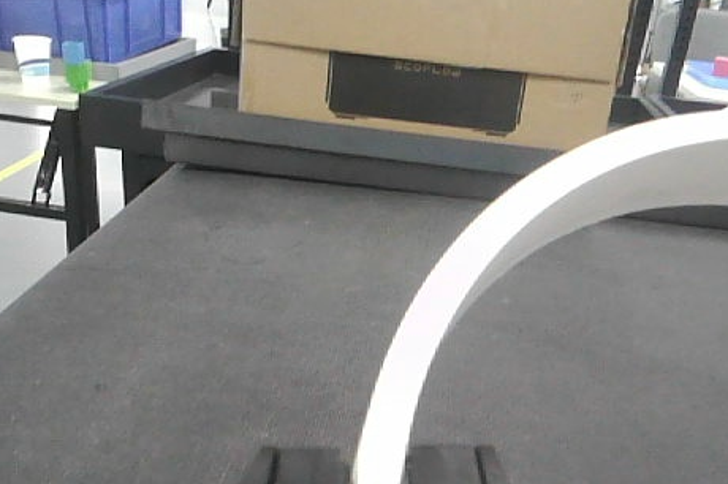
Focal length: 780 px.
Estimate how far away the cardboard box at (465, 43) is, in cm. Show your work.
Actual size ≈ 44.6 cm
Opposite edges: (244, 18), (619, 61)
Apparent size = √((619 - 244)² + (61 - 18)²) = 377 px
Depth = focal length · actual size / apparent size = 780 · 44.6 / 377 = 92.3 cm
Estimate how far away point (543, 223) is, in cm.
14.8
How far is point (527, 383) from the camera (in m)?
0.604
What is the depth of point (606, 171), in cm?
14.4
